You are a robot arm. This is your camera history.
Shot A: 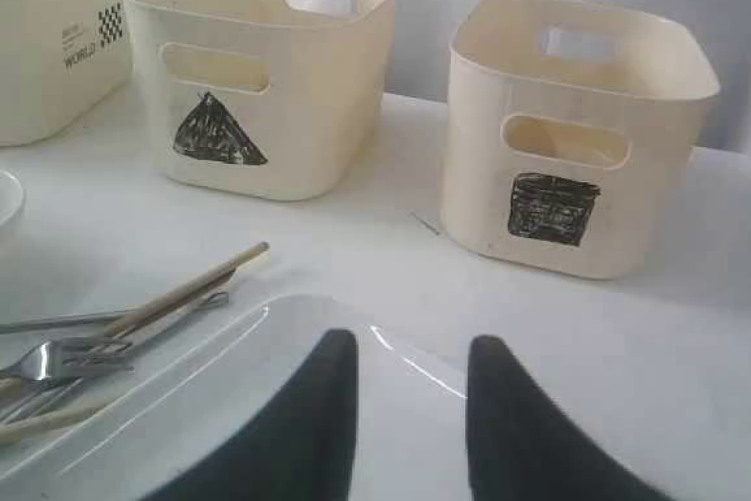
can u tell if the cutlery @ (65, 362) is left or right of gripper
Left.
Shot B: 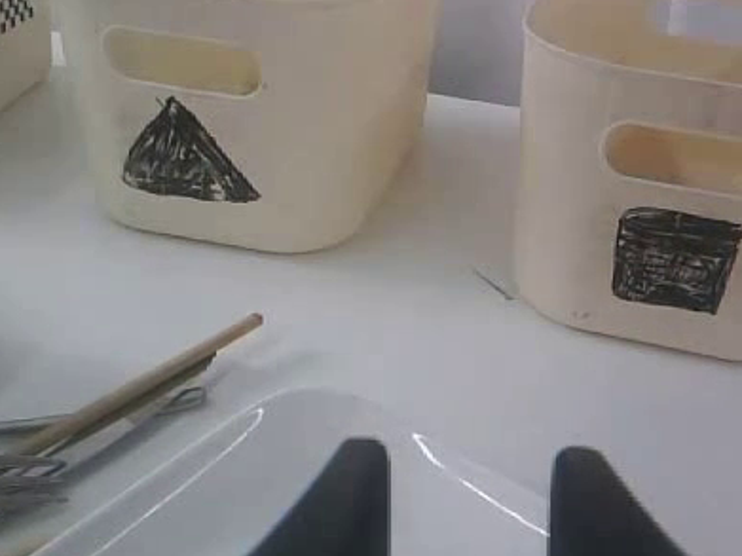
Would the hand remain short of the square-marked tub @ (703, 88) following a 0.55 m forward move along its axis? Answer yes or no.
No.
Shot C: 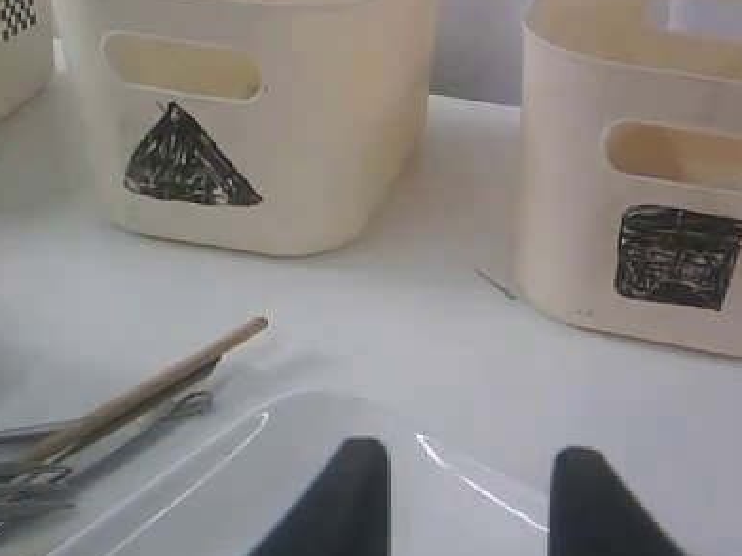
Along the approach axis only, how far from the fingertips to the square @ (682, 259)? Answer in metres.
0.273 m.
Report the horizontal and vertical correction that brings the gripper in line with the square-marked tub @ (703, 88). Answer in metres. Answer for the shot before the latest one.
Right: 0.089 m; up: 0.010 m.
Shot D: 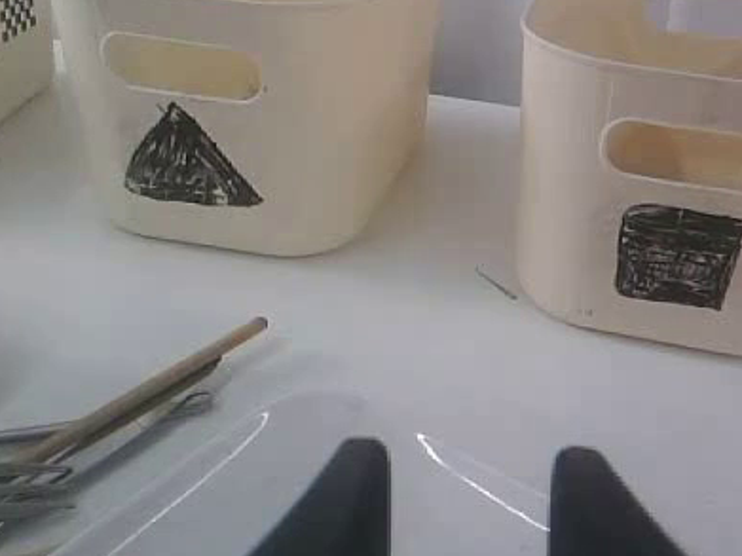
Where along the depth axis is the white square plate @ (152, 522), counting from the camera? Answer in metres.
0.327 m.
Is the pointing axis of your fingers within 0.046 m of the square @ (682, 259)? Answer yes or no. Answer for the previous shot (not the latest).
No.
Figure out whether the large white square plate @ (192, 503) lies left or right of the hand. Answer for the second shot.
Left.
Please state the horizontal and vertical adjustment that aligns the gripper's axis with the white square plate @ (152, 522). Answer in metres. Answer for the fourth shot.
Left: 0.109 m; down: 0.128 m.
